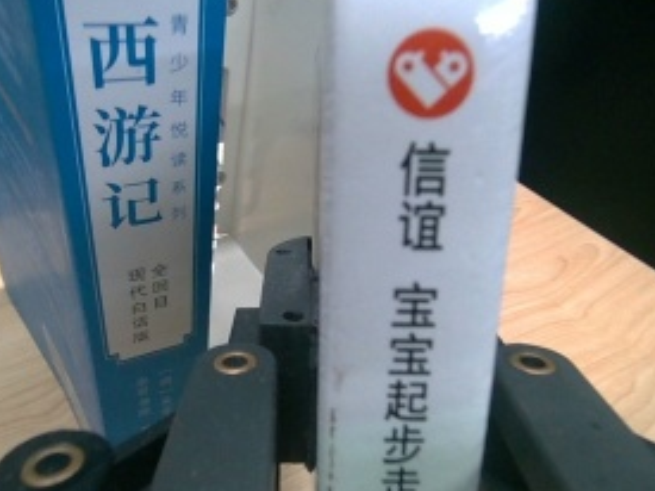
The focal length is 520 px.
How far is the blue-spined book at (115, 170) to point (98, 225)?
The actual distance between the blue-spined book at (115, 170) and point (98, 225) is close to 0.5 inches.
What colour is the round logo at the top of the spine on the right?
orange-red and white
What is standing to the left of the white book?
a blue book
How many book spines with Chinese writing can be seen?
two
